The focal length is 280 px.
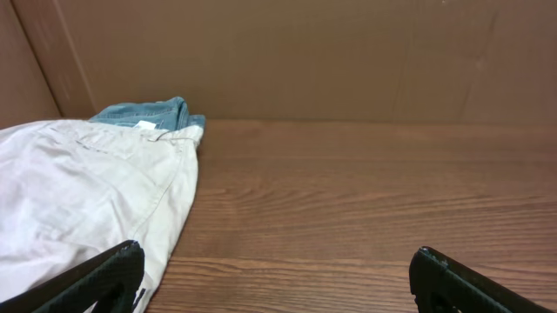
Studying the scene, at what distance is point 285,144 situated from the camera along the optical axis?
0.536 m

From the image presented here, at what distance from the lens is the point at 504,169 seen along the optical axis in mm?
463

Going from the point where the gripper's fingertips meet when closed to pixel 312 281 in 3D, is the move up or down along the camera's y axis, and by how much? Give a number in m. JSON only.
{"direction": "down", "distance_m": 0.089}

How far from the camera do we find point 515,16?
0.508 m

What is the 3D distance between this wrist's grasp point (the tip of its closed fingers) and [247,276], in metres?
0.210

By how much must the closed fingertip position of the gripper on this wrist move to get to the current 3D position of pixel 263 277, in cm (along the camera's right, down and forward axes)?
(-1.6, 8.8, 18.8)

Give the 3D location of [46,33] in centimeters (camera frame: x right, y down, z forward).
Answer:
(-48.2, -25.6, 57.8)

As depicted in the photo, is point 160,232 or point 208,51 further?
point 208,51

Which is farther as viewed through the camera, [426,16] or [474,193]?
[426,16]

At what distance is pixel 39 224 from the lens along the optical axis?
27.9 cm

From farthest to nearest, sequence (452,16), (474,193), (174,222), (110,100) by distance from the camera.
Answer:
(110,100)
(452,16)
(474,193)
(174,222)

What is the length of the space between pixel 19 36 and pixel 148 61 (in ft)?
0.857

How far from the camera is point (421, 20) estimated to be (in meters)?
0.518

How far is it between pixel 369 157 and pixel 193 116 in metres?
0.368

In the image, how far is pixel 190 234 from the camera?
33.4 centimetres

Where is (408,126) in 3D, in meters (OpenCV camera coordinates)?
(0.278, -0.067, 0.608)

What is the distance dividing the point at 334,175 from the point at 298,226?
0.432 ft

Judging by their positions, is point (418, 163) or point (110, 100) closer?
point (418, 163)

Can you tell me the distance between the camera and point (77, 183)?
35.0cm

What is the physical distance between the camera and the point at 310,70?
578 mm

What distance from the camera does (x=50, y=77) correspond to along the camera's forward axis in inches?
24.62

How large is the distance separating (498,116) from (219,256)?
2.109ft

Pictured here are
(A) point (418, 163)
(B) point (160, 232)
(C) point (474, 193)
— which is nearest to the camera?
(B) point (160, 232)

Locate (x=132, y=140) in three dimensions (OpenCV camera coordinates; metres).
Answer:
(-0.234, -0.027, 0.447)

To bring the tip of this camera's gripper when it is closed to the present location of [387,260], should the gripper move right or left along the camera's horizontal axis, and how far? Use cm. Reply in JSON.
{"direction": "right", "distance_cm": 11.7}

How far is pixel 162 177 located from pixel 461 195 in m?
0.423

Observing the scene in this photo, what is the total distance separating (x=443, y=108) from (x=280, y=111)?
13.74 inches
